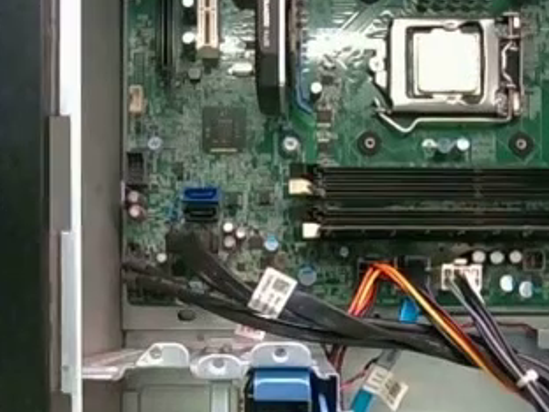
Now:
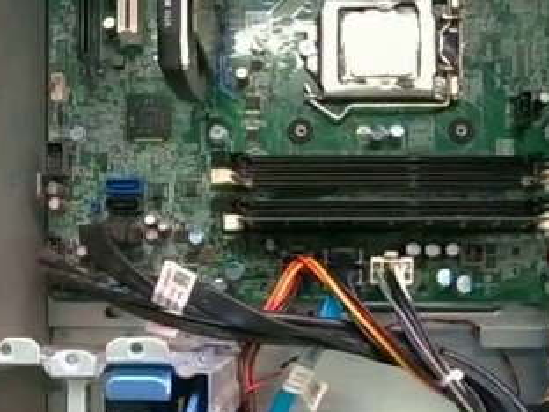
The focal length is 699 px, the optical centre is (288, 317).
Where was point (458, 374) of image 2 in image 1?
[533, 375]
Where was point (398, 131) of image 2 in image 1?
[463, 144]
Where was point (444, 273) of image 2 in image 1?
[506, 279]
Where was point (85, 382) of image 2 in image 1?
[228, 385]
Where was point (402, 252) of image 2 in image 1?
[469, 259]
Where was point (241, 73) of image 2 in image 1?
[316, 87]
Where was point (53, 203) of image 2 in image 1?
[134, 211]
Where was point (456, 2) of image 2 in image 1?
[517, 22]
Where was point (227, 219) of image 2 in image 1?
[306, 227]
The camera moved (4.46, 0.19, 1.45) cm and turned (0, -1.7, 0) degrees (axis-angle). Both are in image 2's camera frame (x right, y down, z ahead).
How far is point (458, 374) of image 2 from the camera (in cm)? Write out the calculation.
In image 1: (533, 375)
Lens distortion: small
Without the rotation = (533, 375) rotated by (0, 1.7, 0) degrees = (557, 376)
Parallax in x = 557 - 458 = 99 px
Pixels from centre = 557 - 288 = 269 px
Depth = (focal length * move right - pixels from centre * move ahead) / parallax = (699 * 4.46 - 269 * 1.45) / 99 = (3117.54 - 390.05) / 99 = 2727.49 / 99 = 27.6 cm
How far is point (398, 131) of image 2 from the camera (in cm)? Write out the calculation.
In image 1: (463, 144)
Lens distortion: small
Without the rotation = (463, 144) rotated by (0, 1.7, 0) degrees = (485, 143)
Parallax in x = 485 - 398 = 87 px
Pixels from centre = 485 - 288 = 197 px
Depth = (focal length * move right - pixels from centre * move ahead) / parallax = (699 * 4.46 - 197 * 1.45) / 87 = (3117.54 - 285.65) / 87 = 2831.89 / 87 = 32.6 cm
